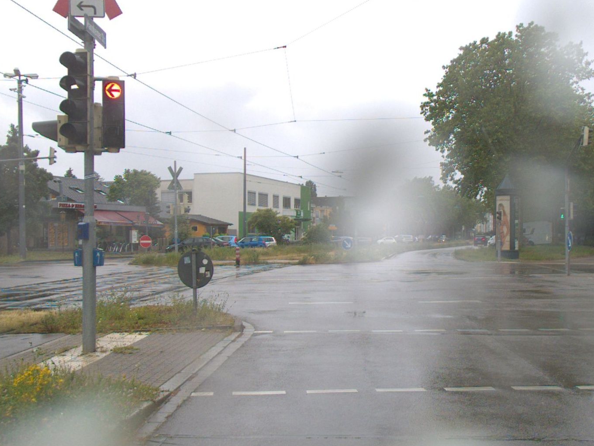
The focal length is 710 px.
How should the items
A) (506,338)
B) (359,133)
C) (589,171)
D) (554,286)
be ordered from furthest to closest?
(589,171)
(359,133)
(554,286)
(506,338)

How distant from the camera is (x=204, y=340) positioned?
9885mm

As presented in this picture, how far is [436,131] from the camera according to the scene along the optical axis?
53908mm

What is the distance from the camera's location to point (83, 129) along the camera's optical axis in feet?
28.9

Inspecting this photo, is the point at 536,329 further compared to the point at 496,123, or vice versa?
the point at 496,123

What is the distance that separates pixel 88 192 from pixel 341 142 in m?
27.7

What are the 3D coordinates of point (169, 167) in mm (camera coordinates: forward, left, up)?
(38973, 6915, 2889)

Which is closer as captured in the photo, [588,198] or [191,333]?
[191,333]

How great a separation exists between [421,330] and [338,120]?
84.0 feet

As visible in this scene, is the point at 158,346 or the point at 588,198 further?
the point at 588,198

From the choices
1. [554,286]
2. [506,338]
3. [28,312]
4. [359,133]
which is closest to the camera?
[506,338]

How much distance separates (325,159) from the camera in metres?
35.9

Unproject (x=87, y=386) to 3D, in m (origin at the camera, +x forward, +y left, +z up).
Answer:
(6.18, 1.80, -1.34)

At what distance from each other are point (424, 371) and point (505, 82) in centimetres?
4555

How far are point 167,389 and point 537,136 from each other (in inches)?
1825

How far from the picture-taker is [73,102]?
8.79 meters

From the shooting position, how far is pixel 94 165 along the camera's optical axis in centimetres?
895

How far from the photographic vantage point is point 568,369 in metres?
7.73

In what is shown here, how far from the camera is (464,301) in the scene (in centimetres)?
1551

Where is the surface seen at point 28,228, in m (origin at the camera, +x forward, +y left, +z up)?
(52.57, 19.42, -0.34)

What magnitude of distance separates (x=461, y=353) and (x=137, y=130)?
500 centimetres

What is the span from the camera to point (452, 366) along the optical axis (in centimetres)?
805

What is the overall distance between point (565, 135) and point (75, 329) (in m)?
42.1
